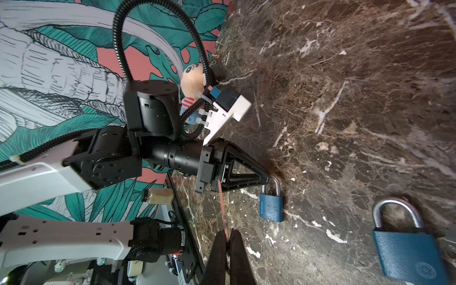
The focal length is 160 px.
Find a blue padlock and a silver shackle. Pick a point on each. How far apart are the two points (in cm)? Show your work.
Blue padlock: at (271, 203), depth ≈ 24.1 cm
Silver shackle: at (391, 200), depth ≈ 14.7 cm
Offset across the image ≈ 9.1 cm
Depth offset = 24.1 - 14.7 = 9.4 cm
Distance = √(offset across the image² + depth offset²) = √(9.1² + 9.4²) = 13.1 cm
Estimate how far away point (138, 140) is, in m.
0.230
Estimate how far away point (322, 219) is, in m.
0.197
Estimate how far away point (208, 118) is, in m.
0.241
